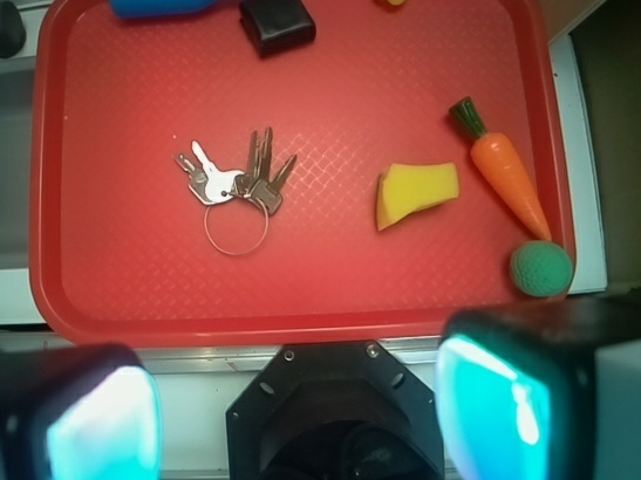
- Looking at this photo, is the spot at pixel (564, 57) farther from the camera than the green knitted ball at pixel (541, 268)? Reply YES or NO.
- YES
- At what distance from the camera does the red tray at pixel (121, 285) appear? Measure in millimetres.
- roughly 280 mm
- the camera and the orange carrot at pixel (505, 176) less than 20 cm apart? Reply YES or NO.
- NO
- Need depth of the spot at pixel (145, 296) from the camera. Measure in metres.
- roughly 0.281 m
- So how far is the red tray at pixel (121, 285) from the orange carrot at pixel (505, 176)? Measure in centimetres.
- roughly 29.5 cm
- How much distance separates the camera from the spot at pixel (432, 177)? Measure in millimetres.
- roughly 271 mm
